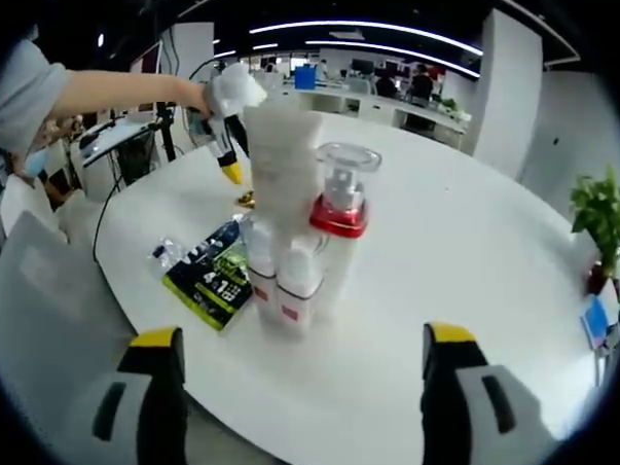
> How much distance separates the camera from the spot at column 348, row 59?
A. 371.1 centimeters
B. 179.6 centimeters
A. 371.1 centimeters
> How much distance separates the camera from the spot at column 354, row 363?
A. 29.9 centimeters
B. 17.5 centimeters
B. 17.5 centimeters
> How much distance separates the camera from the spot at column 161, row 261?
A. 36.9 centimeters
B. 24.8 centimeters
B. 24.8 centimeters
> How much distance separates the camera from the spot at column 283, row 250?
A. 72.3 centimeters
B. 23.5 centimeters
C. 13.4 centimeters
D. 41.2 centimeters
C. 13.4 centimeters
> How much distance separates the camera from the spot at column 452, row 182?
A. 106.4 centimeters
B. 49.9 centimeters
B. 49.9 centimeters
> How much distance separates the camera from the spot at column 195, row 326?
A. 9.7 centimeters
B. 72.5 centimeters
C. 37.1 centimeters
D. 19.0 centimeters
D. 19.0 centimeters
